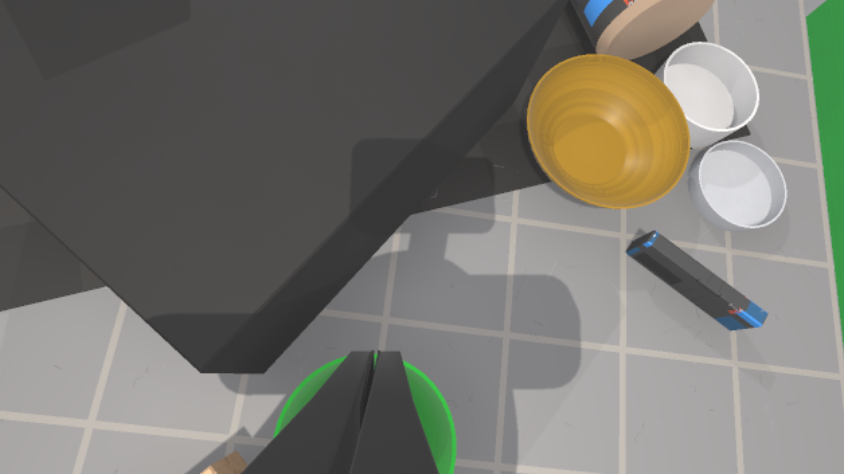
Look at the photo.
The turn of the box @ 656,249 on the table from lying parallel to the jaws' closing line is 37 degrees.
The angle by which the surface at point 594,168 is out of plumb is 90 degrees.
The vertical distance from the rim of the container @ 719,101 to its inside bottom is 1.7 centimeters.
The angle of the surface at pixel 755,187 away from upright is 90 degrees.
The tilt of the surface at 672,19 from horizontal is 90 degrees.
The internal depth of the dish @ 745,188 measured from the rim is 0.9 centimeters.
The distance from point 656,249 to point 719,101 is 11.2 centimeters.
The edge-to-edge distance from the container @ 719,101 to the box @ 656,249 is 6.5 centimeters.
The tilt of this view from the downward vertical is 16 degrees.
